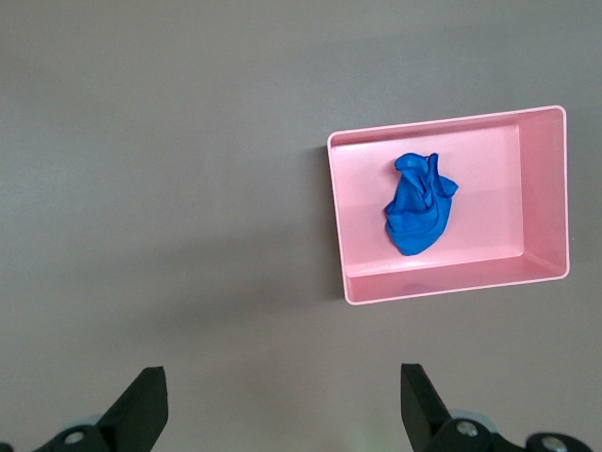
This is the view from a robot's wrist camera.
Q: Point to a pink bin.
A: (441,284)
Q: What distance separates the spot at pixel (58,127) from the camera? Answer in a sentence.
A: The spot at pixel (58,127) has a depth from the camera of 0.622m.
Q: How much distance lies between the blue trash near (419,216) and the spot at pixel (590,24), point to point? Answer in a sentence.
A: distance from the blue trash near (419,216) to the spot at pixel (590,24) is roughly 0.386m
